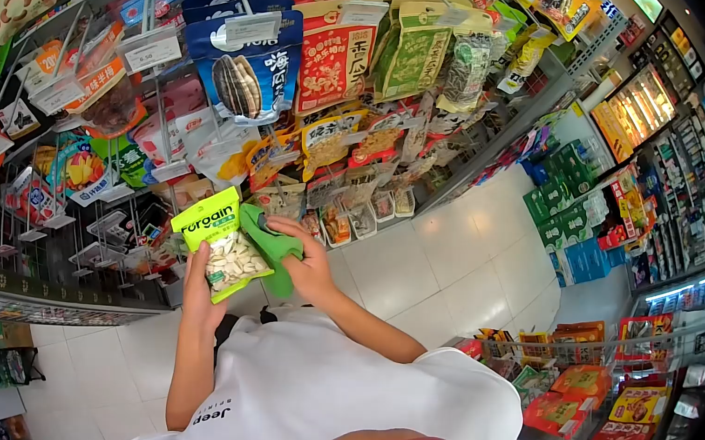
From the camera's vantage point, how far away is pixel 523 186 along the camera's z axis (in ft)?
7.009

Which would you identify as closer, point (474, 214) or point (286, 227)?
point (286, 227)

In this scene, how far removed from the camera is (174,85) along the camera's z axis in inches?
18.66

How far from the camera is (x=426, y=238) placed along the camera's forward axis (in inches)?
70.83

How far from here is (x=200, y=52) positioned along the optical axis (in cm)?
27.7

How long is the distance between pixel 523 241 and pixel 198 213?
226.2 centimetres

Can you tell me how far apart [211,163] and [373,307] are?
4.228ft

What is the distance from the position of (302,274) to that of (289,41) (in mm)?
315

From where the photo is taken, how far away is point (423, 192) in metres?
1.722

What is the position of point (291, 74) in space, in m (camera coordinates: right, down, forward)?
(-0.083, -0.213, 0.374)

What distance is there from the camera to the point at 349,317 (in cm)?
40.7

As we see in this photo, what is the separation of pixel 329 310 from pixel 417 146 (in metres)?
0.663

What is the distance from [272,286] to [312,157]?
15.24 inches

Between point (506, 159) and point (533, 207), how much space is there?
1.277 meters

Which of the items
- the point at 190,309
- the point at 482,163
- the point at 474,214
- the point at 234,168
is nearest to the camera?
the point at 190,309

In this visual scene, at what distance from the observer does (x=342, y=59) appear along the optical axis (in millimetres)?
406

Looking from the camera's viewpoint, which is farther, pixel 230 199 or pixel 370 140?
pixel 370 140

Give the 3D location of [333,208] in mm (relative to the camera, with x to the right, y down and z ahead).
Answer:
(-93, -57, 1430)

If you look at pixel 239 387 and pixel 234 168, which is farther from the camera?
pixel 234 168

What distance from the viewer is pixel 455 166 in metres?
1.404

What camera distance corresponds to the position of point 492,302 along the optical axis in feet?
5.876

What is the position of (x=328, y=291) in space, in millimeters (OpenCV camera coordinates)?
(-33, 102, 397)

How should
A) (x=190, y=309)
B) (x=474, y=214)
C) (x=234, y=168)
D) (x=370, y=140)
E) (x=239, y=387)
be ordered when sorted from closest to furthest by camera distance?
1. (x=239, y=387)
2. (x=190, y=309)
3. (x=234, y=168)
4. (x=370, y=140)
5. (x=474, y=214)
